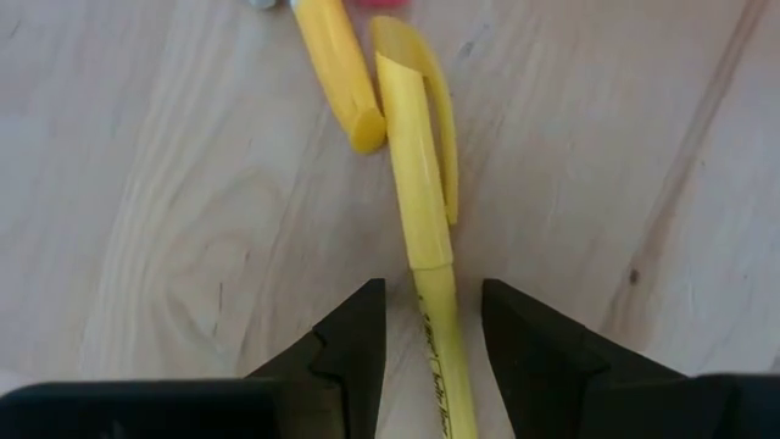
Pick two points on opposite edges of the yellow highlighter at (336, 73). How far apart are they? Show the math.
Physical size: about 1.1 cm
Edges: (320, 80), (364, 63)
Apparent size = sqrt((364 - 320)^2 + (80 - 63)^2) = 47 px
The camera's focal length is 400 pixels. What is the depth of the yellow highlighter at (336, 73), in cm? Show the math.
Distance from the camera = focal length * physical size / apparent size = 400 * 1.1 / 47 = 9.4 cm
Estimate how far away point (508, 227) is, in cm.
10.3
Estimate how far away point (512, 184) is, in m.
0.102
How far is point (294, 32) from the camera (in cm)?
10.0
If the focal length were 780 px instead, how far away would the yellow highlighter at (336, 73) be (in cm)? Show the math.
Distance from the camera = focal length * physical size / apparent size = 780 * 1.1 / 47 = 18.3 cm
